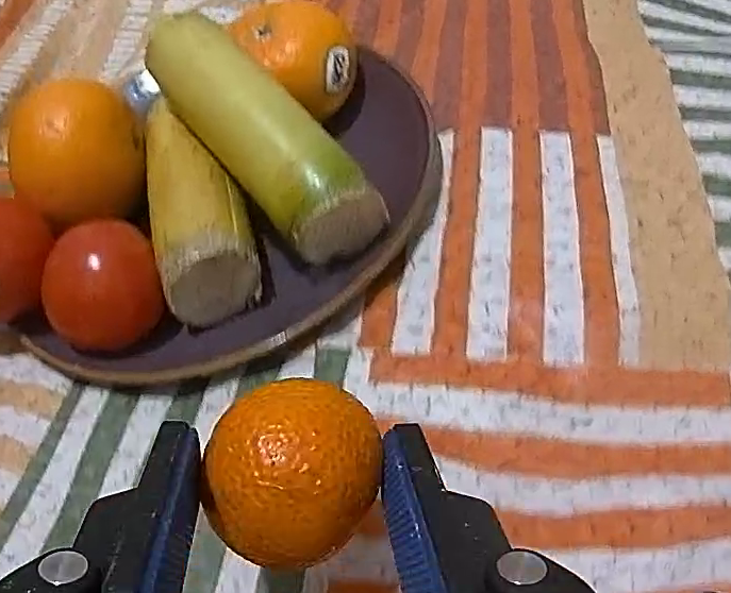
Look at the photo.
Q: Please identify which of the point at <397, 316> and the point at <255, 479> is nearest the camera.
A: point at <255, 479>
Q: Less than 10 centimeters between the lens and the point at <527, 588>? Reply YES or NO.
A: YES.
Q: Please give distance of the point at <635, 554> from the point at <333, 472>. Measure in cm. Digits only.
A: 9.2
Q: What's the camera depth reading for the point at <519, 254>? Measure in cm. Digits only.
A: 21.8
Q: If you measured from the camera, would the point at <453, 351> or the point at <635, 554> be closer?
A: point at <635, 554>
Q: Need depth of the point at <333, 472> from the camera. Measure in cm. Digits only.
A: 10.8
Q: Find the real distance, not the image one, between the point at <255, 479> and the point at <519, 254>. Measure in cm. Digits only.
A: 13.9
